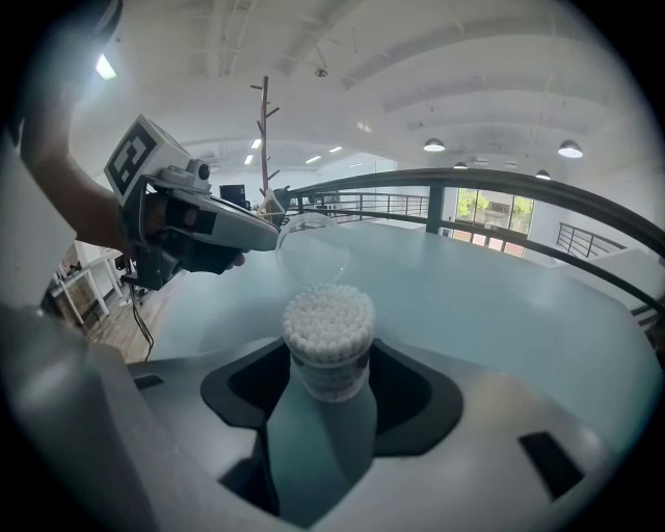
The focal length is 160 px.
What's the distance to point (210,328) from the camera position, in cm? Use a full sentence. The camera sees point (210,328) at a depth of 16.4 cm.
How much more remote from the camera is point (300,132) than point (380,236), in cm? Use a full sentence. Along the optical axis, point (300,132) is offset behind point (380,236) by 254.5 cm.
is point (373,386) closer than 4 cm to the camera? no
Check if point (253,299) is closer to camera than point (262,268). yes
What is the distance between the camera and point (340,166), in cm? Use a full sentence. The camera depth at point (340,166) is 477.7 cm.
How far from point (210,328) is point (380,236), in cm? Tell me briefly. Straight-line distance, point (380,236) to point (210,328): 54.8 cm.
